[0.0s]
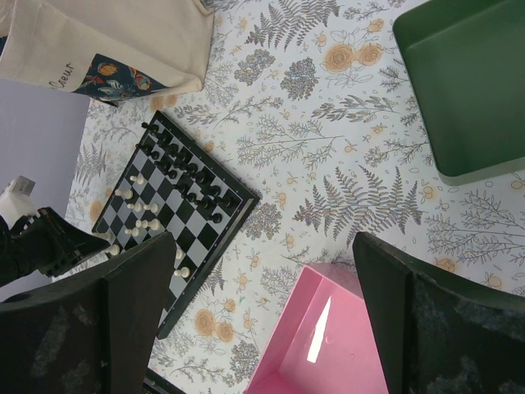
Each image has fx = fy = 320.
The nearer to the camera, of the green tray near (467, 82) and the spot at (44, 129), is the green tray near (467, 82).
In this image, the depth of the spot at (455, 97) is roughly 13.6 inches.
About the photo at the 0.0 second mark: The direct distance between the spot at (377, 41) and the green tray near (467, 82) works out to 4.8 inches.
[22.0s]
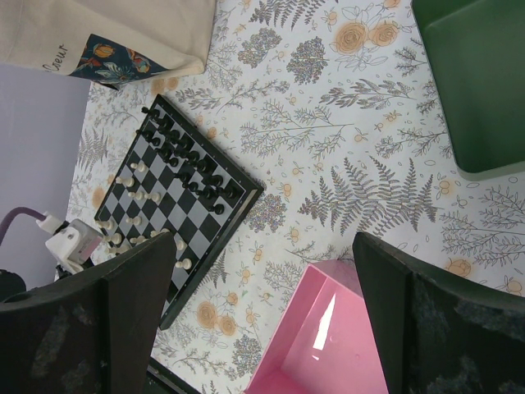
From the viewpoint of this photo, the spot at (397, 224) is 13.6 inches away.
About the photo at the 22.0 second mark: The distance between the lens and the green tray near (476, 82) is 12.3 inches.
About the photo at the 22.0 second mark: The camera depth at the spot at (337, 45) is 15.7 inches.
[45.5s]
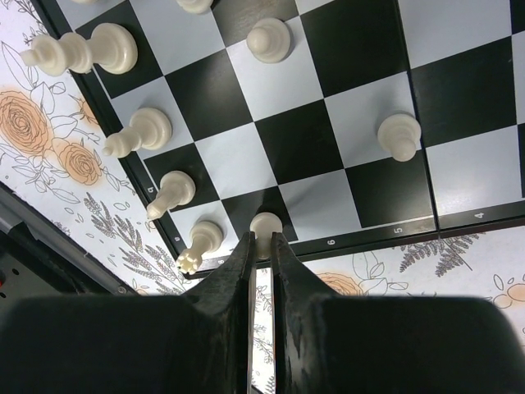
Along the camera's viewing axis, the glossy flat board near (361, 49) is 4.6 inches out.
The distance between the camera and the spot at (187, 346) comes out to 1.9 inches.
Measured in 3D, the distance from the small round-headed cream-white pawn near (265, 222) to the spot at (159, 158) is 2.4 inches.
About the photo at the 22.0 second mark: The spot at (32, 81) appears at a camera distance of 26.3 inches.
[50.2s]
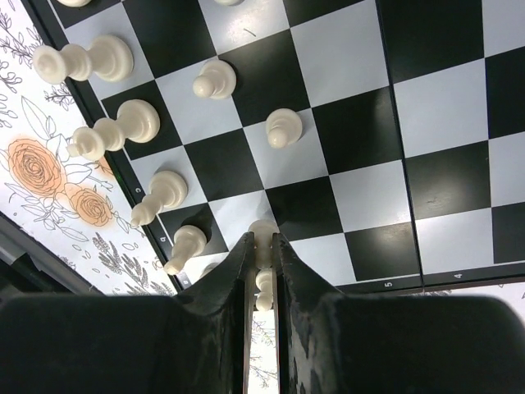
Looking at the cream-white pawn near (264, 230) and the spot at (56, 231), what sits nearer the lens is the cream-white pawn near (264, 230).
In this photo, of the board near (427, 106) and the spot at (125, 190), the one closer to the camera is the board near (427, 106).
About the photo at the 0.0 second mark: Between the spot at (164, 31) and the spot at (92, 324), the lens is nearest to the spot at (92, 324).
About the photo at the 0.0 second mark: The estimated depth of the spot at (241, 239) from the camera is 18.5 inches.
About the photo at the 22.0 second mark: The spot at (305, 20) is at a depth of 16.8 inches.
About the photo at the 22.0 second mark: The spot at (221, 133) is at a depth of 19.3 inches.
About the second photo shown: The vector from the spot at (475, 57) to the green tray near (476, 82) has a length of 1.0 inches.
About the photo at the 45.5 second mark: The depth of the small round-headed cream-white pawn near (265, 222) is 6.0 inches.
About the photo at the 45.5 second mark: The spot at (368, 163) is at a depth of 5.4 inches.
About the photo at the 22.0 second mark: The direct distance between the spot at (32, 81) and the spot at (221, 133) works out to 19.0 inches.
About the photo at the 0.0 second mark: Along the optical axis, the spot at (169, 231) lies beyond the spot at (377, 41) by 4.9 inches.
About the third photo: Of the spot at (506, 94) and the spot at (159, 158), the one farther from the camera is the spot at (159, 158).
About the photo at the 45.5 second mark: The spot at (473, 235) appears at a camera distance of 6.2 inches.
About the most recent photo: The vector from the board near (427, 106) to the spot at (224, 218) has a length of 4.2 inches.
